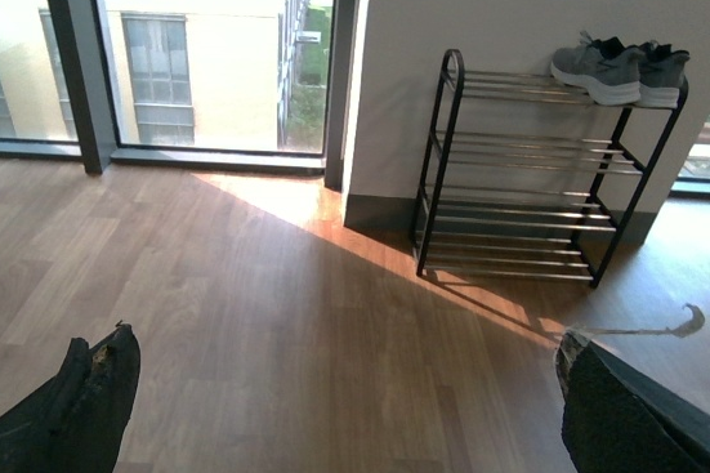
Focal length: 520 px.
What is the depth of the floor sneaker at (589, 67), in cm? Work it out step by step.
Real size ≈ 18.4 cm
Edges: (552, 61), (640, 76)
Apparent size = √((640 − 552)² + (76 − 61)²) = 89 px
Depth = focal length × real size / apparent size = 520 × 18.4 / 89 = 107.5 cm
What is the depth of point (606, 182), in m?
1.330
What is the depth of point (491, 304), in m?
1.149
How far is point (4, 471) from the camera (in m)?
0.065
